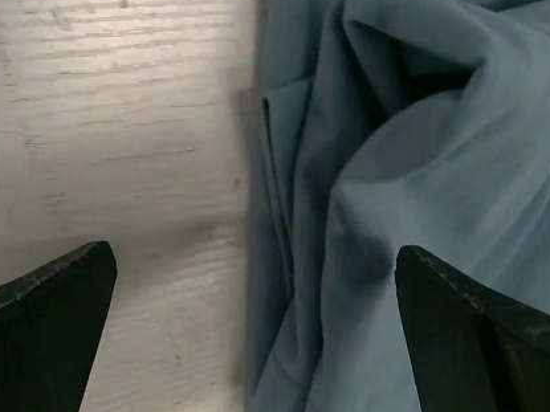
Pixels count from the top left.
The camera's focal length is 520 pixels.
What's the distance to the spot at pixel (72, 159) from the camera position? Roughly is fine. About 0.14m.
How far is the spot at pixel (248, 150) located from the spot at pixel (305, 4)? Roughly is fine. About 0.05m.
Which is nearer in depth, the spot at pixel (536, 411) or the spot at pixel (305, 4)? The spot at pixel (536, 411).
